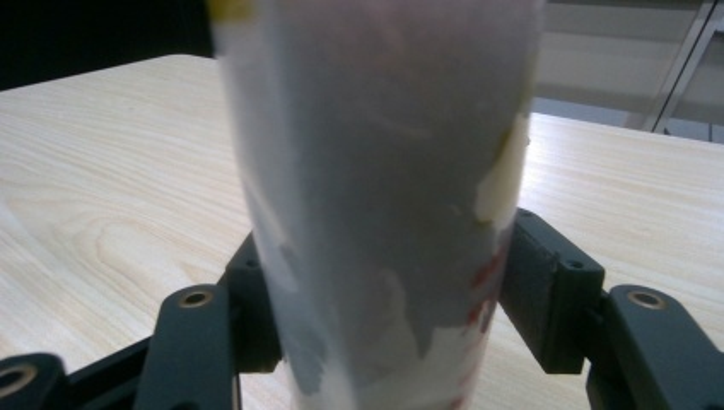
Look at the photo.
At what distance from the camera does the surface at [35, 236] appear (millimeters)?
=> about 220 mm
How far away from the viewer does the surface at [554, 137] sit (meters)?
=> about 0.333 m
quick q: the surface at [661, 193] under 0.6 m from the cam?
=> yes
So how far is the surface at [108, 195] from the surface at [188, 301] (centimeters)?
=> about 24.1 cm
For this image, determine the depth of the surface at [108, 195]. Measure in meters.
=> about 0.257 m
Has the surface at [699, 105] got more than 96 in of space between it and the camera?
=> no
